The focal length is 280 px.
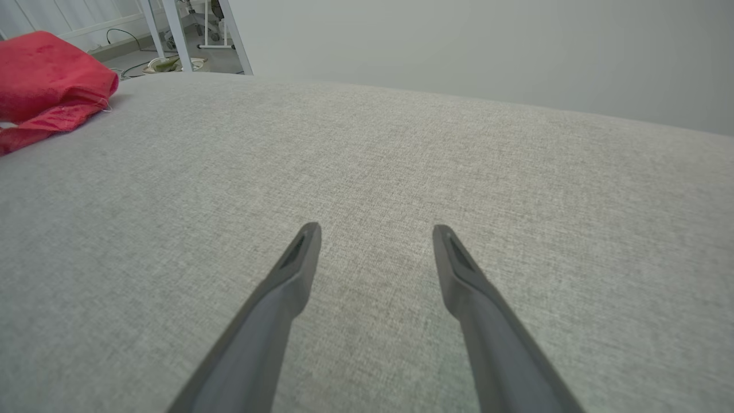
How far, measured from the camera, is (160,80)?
40.4cm

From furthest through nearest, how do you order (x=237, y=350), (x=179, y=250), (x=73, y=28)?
1. (x=73, y=28)
2. (x=179, y=250)
3. (x=237, y=350)

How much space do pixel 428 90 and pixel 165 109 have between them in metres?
0.405

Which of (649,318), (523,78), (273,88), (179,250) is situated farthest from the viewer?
(523,78)

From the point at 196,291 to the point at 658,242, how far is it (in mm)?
208

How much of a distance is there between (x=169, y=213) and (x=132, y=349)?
80 millimetres

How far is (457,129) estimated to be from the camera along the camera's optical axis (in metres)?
0.208

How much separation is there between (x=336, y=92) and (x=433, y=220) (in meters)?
0.202

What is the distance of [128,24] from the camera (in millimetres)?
2315

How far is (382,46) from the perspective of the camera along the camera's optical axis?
0.503 metres

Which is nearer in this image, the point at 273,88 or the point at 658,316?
the point at 658,316

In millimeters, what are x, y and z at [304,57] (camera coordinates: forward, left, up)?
(610, 134, 324)

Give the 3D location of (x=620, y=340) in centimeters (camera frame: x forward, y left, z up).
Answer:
(9.4, -8.9, -4.7)

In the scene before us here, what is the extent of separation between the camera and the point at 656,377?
85 millimetres

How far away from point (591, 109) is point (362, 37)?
0.390 meters

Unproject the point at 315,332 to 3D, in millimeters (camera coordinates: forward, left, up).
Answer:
(106, 19, -48)

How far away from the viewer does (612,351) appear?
0.301ft

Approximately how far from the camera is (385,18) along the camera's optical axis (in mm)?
469

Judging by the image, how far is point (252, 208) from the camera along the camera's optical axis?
159 mm

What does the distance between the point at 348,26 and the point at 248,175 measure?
45.4 centimetres

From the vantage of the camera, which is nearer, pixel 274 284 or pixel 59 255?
pixel 274 284

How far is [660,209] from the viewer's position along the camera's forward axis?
0.136 m

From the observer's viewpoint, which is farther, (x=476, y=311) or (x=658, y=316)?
(x=658, y=316)
